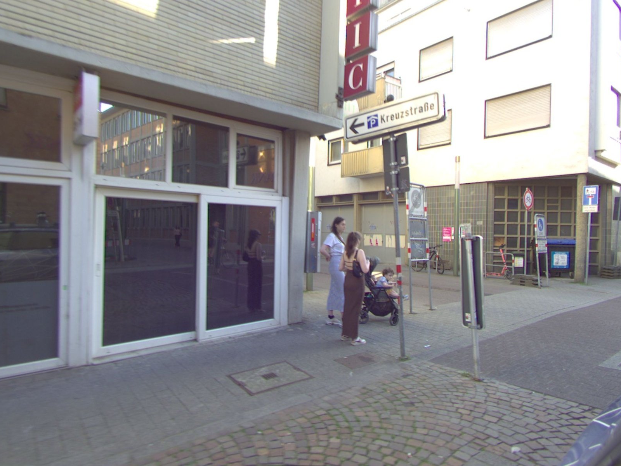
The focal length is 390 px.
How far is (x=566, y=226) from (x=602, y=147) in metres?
3.41

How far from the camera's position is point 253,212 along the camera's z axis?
5.92 meters

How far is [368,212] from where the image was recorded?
2147 cm

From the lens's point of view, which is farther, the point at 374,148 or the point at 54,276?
the point at 374,148

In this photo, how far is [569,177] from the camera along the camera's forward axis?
15.7m

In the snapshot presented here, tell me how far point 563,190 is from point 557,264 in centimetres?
302

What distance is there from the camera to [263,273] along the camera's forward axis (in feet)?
23.6

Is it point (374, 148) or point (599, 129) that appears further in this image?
point (374, 148)

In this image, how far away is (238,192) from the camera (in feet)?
18.4

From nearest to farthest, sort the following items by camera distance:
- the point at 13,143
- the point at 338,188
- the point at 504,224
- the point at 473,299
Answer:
the point at 13,143 < the point at 473,299 < the point at 504,224 < the point at 338,188

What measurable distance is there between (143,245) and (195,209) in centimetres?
86

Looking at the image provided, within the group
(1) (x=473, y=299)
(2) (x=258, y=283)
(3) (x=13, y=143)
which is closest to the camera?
(3) (x=13, y=143)

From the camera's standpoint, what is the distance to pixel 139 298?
27.2 feet

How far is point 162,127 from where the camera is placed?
4.86 m

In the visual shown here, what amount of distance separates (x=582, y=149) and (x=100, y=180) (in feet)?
48.7

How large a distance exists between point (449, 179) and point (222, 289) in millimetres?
11826

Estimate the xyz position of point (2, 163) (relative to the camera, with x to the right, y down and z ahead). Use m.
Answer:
(-3.09, -0.68, 3.74)

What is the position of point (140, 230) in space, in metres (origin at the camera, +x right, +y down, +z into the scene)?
(-2.14, -0.03, 4.77)

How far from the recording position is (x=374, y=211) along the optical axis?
834 inches

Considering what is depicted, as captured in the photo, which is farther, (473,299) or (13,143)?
(473,299)

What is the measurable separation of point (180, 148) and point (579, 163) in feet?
45.1

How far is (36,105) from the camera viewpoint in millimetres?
3922

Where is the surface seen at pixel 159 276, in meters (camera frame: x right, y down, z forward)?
(-1.97, 0.55, 4.96)
